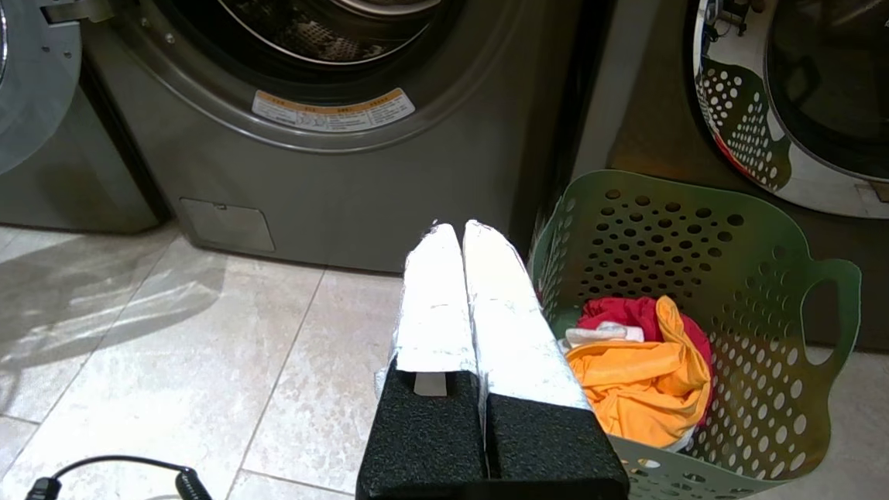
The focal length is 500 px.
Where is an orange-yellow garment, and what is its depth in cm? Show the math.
Position in the image: (643, 378)
Edge pixels: (625, 341), (677, 439)
Span in pixels = sqrt((677 - 625)^2 + (439 - 341)^2) = 111 px
Real span ≈ 13.8 cm
Depth = focal length * real span / span in pixels = 500 * 13.8 / 111 = 62.2 cm
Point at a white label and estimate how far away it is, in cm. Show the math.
Position in the image: (360, 116)
Edge pixels: (253, 112), (414, 108)
Span in pixels = sqrt((414 - 253)^2 + (112 - 108)^2) = 161 px
Real span ≈ 25.5 cm
Depth = focal length * real span / span in pixels = 500 * 25.5 / 161 = 79.2 cm
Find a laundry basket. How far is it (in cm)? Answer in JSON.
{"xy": [646, 236], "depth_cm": 73.7}
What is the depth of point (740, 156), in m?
0.605
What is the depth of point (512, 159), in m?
0.744
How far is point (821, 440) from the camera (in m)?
0.458
